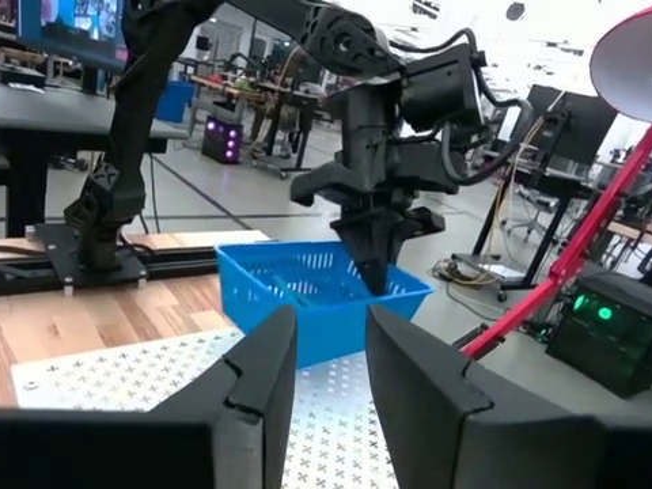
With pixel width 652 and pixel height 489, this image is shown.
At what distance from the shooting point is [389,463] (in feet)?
0.981

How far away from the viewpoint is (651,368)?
8.608 ft

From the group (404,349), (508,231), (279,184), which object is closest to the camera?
(404,349)

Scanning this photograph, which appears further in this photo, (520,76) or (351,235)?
(520,76)

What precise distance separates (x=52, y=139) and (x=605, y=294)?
9.402ft

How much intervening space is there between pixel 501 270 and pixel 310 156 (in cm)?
299.5

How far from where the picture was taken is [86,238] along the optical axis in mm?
612

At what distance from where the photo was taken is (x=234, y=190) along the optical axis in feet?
14.028

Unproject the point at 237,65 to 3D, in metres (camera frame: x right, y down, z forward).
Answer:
(-1.096, -2.184, 5.331)

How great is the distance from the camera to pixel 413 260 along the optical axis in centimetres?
368.4

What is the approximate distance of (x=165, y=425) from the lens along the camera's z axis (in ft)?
0.112

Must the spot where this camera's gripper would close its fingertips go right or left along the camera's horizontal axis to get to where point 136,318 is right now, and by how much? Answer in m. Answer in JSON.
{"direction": "left", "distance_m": 0.263}

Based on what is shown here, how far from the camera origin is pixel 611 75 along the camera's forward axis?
46.6 centimetres

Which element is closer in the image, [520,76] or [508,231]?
[508,231]

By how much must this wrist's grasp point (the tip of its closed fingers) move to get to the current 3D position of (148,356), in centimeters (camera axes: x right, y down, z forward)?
(-13.6, 6.6, 21.5)

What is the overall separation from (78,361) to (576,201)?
12.035 feet

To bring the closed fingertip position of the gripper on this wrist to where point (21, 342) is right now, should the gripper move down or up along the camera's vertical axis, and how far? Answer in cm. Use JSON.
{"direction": "down", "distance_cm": 9.6}

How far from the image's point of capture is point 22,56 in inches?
113.69

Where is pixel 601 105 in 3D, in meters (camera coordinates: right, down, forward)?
(1.694, -0.863, 2.877)

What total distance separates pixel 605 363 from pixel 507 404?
3098 mm

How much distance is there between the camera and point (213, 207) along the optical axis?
369.6 centimetres

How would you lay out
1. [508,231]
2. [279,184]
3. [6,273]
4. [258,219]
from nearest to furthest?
[6,273] → [258,219] → [508,231] → [279,184]

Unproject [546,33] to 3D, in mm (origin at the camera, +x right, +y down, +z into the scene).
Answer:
(2442, -2355, 5126)

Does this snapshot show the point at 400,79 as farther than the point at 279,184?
No

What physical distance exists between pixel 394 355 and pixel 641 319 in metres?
3.013

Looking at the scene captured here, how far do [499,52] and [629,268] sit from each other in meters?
3.200

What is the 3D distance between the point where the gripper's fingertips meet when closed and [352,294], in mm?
334
